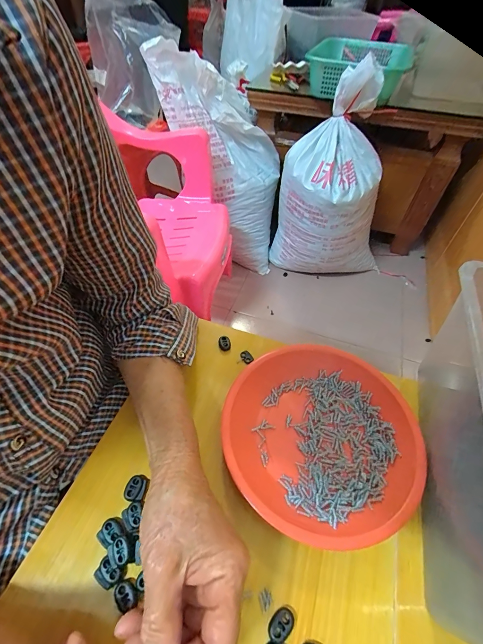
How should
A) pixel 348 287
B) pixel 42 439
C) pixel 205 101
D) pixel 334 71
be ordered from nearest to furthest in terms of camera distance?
pixel 42 439 → pixel 334 71 → pixel 205 101 → pixel 348 287

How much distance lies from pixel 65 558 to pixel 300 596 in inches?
7.82

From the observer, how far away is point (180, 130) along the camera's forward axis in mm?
892

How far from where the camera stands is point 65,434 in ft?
0.908

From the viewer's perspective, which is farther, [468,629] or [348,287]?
[348,287]

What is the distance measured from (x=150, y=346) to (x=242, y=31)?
136.4 centimetres

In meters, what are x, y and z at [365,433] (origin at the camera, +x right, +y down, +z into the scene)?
(0.131, 0.118, 0.319)

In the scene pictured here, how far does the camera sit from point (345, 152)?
85.4 cm

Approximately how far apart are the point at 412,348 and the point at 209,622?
1.078 m

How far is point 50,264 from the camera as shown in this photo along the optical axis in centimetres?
19.4

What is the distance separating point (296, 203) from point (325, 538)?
34.67 inches

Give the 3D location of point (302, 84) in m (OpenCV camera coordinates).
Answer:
(0.182, -0.704, 0.896)

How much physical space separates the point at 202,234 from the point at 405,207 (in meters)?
0.734

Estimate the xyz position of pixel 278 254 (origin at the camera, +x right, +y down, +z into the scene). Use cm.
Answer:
(13.8, -25.4, 113.7)

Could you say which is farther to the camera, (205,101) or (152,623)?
(205,101)

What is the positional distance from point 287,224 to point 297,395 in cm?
78.0

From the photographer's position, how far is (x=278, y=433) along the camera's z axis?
321mm

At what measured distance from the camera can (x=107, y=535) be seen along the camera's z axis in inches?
10.28

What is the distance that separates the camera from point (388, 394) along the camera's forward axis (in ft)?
1.085

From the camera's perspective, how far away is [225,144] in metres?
0.924

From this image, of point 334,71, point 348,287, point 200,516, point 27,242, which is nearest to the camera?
point 27,242

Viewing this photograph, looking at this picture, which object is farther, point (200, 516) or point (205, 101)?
point (205, 101)

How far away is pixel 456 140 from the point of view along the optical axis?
0.937 meters
